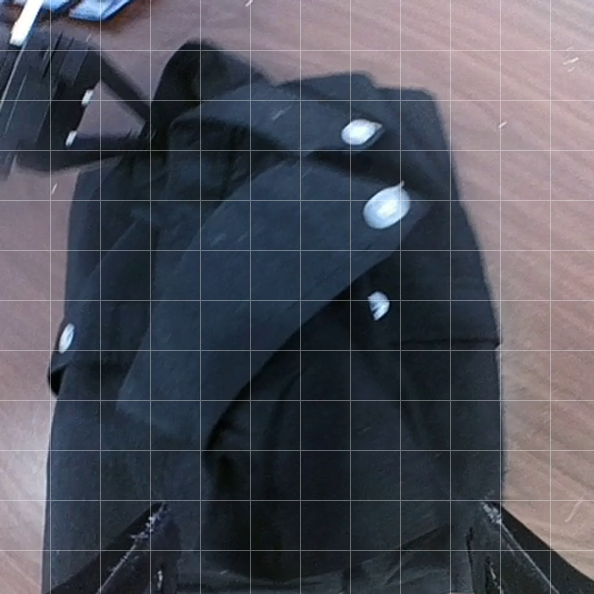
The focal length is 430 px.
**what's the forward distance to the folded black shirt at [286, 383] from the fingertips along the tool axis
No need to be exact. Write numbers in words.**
Seven centimetres.

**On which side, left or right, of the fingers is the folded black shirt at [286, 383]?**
Left.

